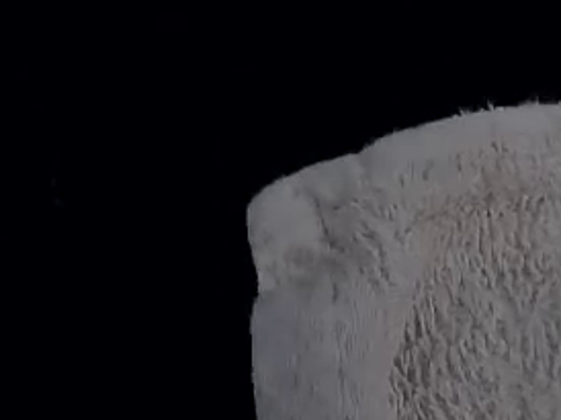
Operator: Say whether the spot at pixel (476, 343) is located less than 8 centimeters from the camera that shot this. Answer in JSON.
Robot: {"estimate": false}
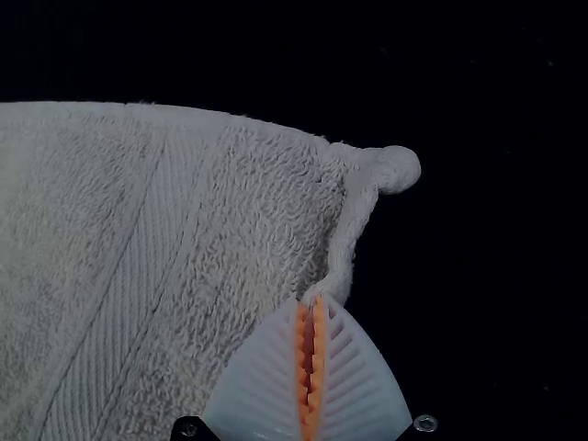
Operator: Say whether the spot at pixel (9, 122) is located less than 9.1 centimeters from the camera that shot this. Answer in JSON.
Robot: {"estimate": false}
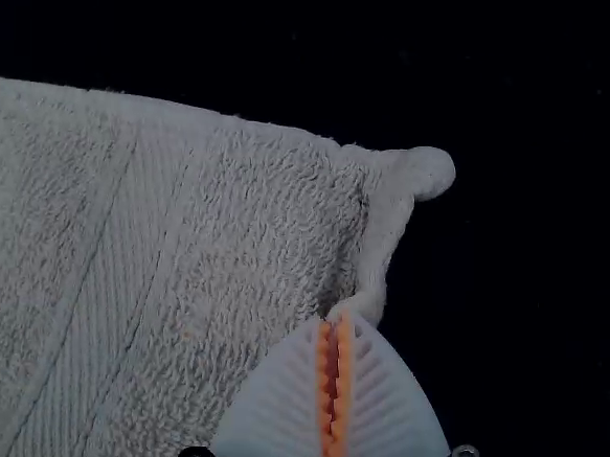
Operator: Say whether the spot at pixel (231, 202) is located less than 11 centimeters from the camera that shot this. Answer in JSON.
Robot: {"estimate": false}
